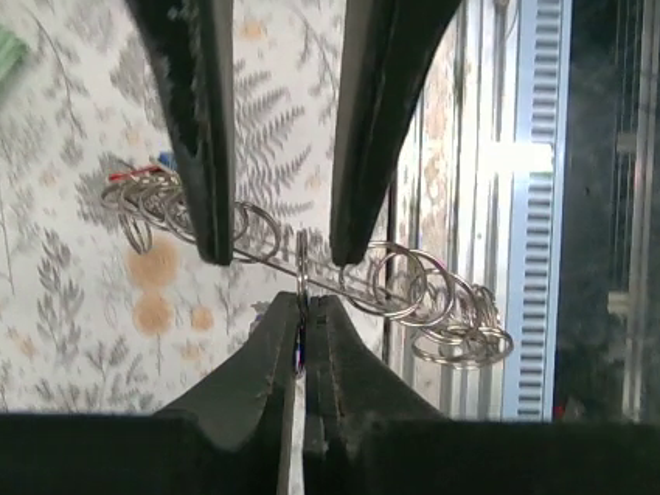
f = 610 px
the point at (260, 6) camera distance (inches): 17.7
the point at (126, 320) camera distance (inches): 18.3
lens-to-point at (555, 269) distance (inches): 18.6
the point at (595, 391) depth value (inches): 18.9
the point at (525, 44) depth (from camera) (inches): 18.1
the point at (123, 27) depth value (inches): 17.6
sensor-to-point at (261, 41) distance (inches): 17.8
